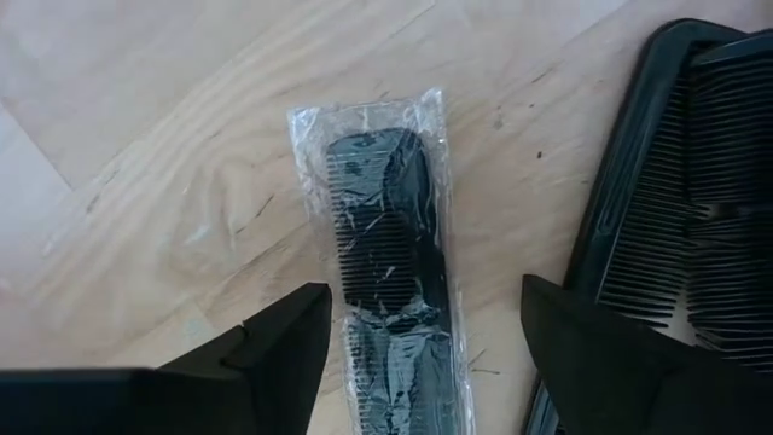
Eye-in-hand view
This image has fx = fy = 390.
Question: Horizontal and vertical move so the jaws point at the black comb near (382,189)? Answer in a sentence.
Answer: Lining up the fingers on the black comb near (382,189) means moving them 12 millimetres left and 29 millimetres up.

